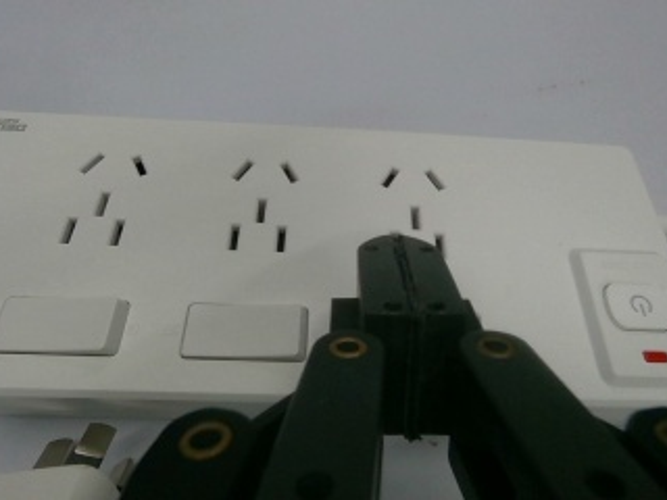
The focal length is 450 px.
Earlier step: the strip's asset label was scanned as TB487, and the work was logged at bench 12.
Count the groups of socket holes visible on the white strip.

Three groups

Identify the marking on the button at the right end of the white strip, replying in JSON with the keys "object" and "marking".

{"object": "button", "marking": "power symbol"}

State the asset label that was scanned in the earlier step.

The scanned asset label was TB487.

Give the depth of the power button seen at x=638, y=305 relative to the camera. Answer in cm. Digits only.

11.7

Is point x=146, y=86 nearer to the camera than point x=228, y=401, or the other way round?

point x=228, y=401

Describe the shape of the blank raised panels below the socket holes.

They are rectangular with slightly rounded corners.

Camera-wise, point x=397, y=344 or point x=399, y=467, which is closer?

point x=397, y=344

Which object lies further away from the lens, point x=217, y=69 or point x=113, y=438?

point x=217, y=69

